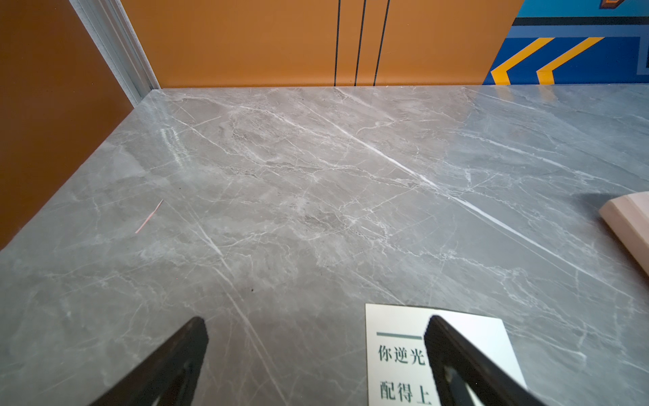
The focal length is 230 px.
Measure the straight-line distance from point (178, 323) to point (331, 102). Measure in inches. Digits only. 12.1
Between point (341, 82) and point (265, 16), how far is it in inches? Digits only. 6.1
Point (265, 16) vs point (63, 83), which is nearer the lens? point (63, 83)
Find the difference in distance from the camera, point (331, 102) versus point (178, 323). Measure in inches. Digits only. 7.4
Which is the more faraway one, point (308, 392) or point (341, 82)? point (341, 82)
